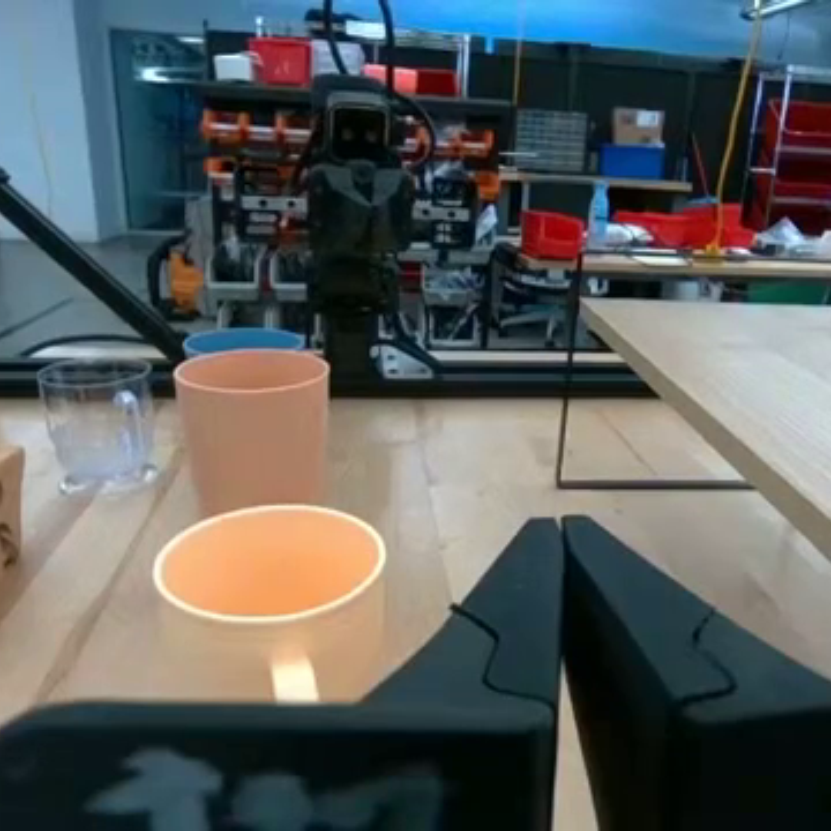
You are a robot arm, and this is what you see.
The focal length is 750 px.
Question: What would you say the width of the mug near (x=266, y=575) is? Use inches. Roughly is fine.
Answer: Around 3 inches across.

Question: Depth estimate for the mug near (x=266, y=575), please. Use inches. Roughly is fine.
Answer: About 13 inches from the camera.

